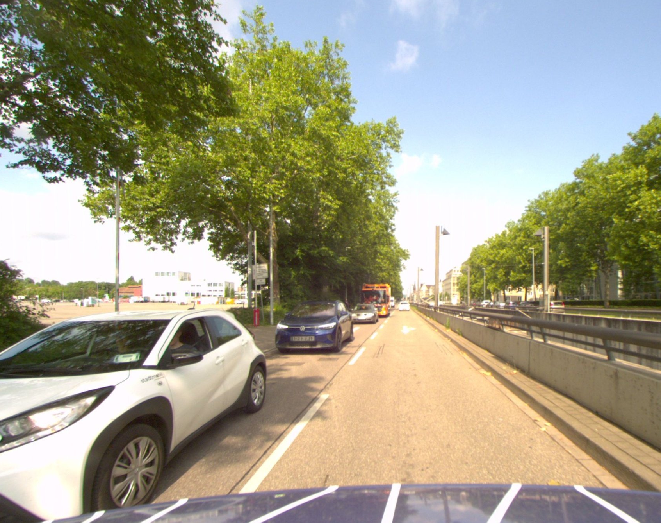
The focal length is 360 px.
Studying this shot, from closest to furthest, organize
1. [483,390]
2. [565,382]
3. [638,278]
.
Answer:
[565,382] < [483,390] < [638,278]

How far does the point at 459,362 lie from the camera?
8.68 m

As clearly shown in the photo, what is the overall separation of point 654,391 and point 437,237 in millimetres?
21347

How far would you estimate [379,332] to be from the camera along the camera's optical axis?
1836cm

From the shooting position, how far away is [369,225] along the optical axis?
43291mm

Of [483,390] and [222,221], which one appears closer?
[483,390]

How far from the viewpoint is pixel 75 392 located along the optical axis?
2.98m

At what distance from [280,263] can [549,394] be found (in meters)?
23.3

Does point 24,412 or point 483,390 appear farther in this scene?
point 483,390

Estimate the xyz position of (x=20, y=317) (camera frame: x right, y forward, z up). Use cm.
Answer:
(-676, 934, -134)

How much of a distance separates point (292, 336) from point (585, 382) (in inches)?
308

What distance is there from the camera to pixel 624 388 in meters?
2.96

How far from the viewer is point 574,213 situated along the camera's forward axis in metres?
38.3

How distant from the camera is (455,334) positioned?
46.7 ft

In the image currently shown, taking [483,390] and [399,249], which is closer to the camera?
[483,390]

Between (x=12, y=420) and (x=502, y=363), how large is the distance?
7477 mm

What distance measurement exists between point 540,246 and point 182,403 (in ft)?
187

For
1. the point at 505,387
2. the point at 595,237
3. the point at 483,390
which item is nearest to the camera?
the point at 505,387

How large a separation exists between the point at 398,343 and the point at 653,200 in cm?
2379

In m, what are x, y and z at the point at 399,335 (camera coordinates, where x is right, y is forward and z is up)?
(3.36, 16.35, -3.49)

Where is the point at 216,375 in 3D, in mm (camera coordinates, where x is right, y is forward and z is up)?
(-1232, 4159, -1283)

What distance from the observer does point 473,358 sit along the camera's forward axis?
27.5 feet

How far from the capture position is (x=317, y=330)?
33.6ft
